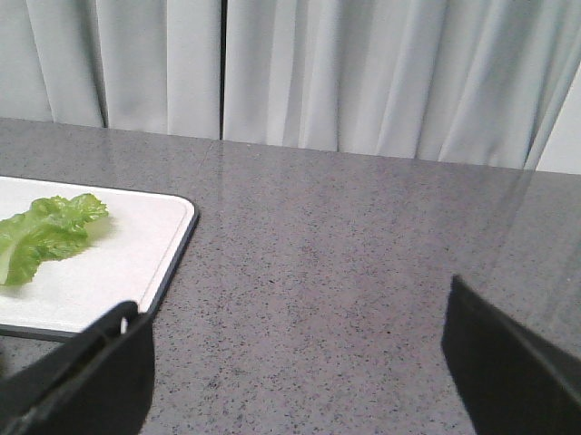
1. remaining end effector advance to the cutting board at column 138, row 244?
Approx. 34.3 cm
2. Distance from the jaw tips to the lettuce along the approach axis?
Approx. 32.8 cm
3. So is the cutting board left of the fingers, or right of them?
Left
